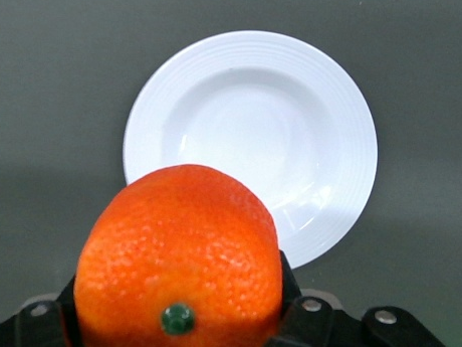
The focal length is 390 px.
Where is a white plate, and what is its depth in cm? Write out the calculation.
Location: (255, 106)
Endpoints: (150, 78), (370, 191)
Size in pixels = sqrt((370 - 150)^2 + (191 - 78)^2) = 247 px
Actual size ≈ 22.2 cm
Depth = focal length * actual size / size in pixels = 390 * 22.2 / 247 = 35.1 cm
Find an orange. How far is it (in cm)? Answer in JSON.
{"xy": [177, 289], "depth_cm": 10.0}
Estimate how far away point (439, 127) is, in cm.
36.5
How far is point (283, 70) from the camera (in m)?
0.34
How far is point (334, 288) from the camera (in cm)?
39.9
